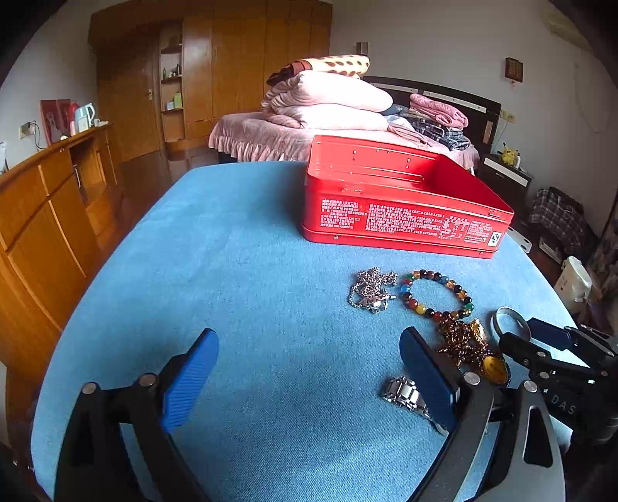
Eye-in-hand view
[request] Is point [309, 108] nearer the camera than point [223, 304] is?
[reply] no
[request] From this vantage point, how far off is point [137, 116] in metres?
[reply] The camera is 2.291 meters from point [137, 116].
[request] Compute the depth of point [366, 425] in camera coordinates. (in metres)
[reply] It's 0.110 meters away.
